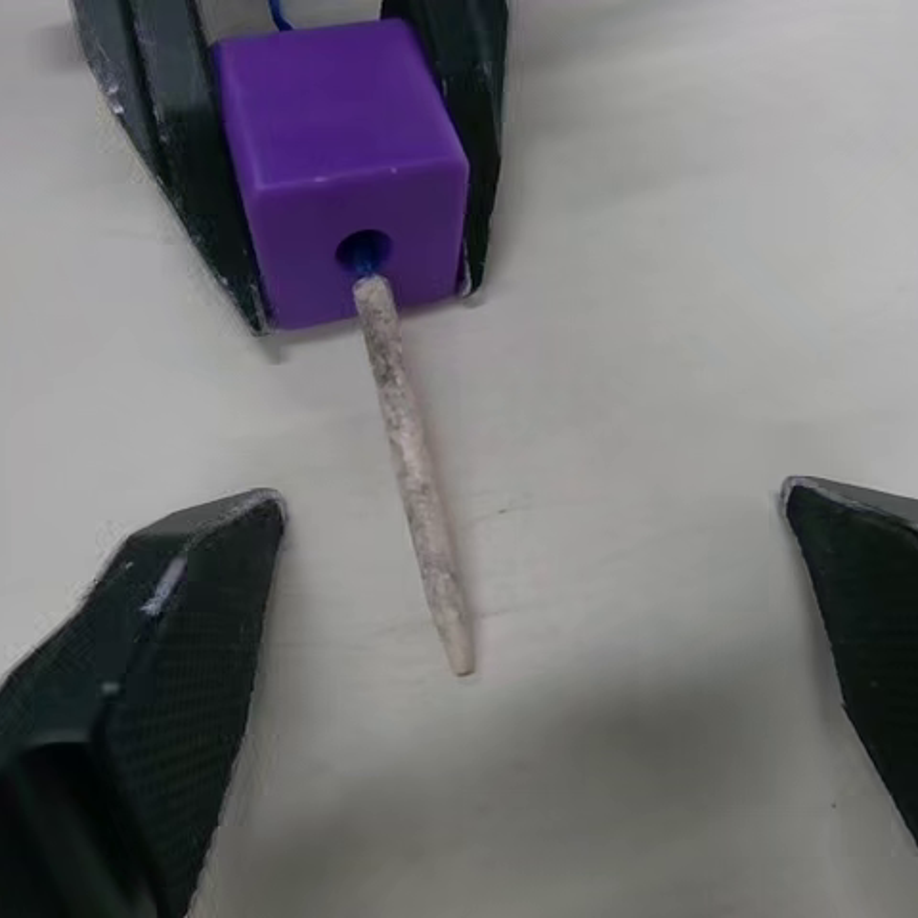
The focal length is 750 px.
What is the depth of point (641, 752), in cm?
9.4
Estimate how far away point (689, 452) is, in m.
0.111
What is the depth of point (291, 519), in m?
0.105
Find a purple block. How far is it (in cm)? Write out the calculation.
Location: (345, 148)
Edge pixels: (239, 189), (460, 144)
Apparent size = sqrt((460 - 239)**2 + (189 - 144)**2) = 226 px
Actual size ~ 3.0 cm
Depth = focal length * actual size / apparent size = 750 * 3.0 / 226 = 10.0 cm
